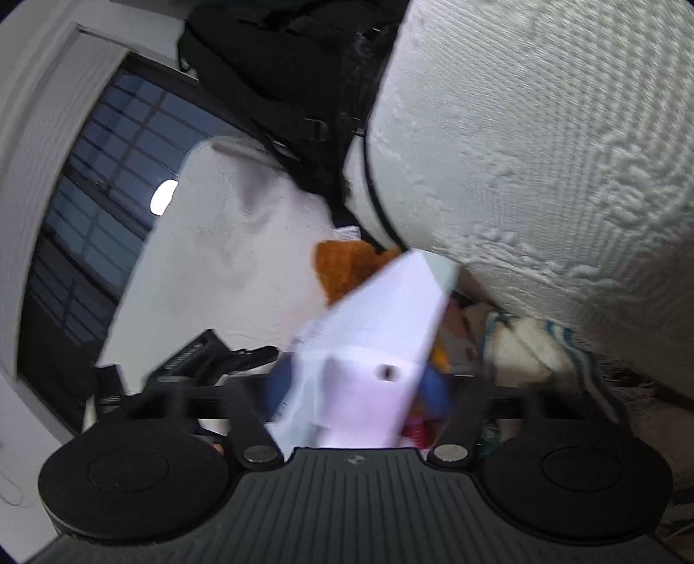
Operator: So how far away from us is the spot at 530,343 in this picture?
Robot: roughly 15.5 centimetres
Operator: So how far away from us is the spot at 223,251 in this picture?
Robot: roughly 50.4 centimetres
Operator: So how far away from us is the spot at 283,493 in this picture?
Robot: roughly 4.6 centimetres
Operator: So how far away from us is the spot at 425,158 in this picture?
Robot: roughly 15.3 centimetres
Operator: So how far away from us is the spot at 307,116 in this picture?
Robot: roughly 39.2 centimetres
